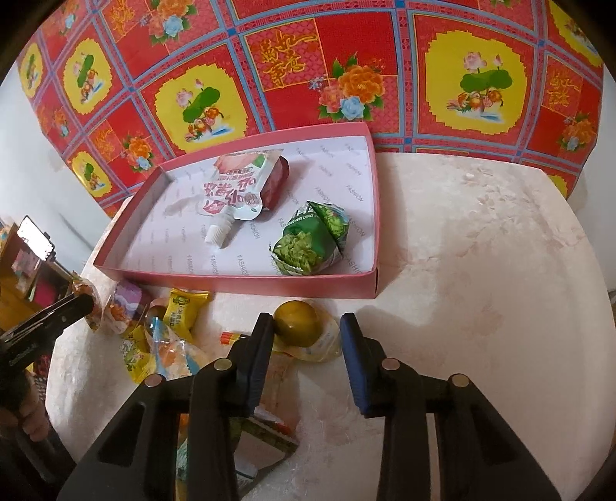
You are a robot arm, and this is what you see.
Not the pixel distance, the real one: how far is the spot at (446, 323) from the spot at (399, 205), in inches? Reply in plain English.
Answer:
I'd say 3.9 in.
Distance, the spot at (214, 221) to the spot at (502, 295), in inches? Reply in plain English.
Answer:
8.7 in
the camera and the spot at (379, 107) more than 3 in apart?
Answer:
yes
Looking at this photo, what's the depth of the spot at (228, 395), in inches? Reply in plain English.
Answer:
It's 2.6 in away.
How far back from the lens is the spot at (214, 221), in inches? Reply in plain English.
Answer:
Roughly 7.2 in from the viewpoint.
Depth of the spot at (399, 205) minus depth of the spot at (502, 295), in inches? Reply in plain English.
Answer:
Depth difference is 2.5 in.
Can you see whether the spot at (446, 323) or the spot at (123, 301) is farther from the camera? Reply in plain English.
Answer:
The spot at (123, 301) sits farther back.
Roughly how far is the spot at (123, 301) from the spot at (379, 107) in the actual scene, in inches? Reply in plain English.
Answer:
Approximately 11.6 in.
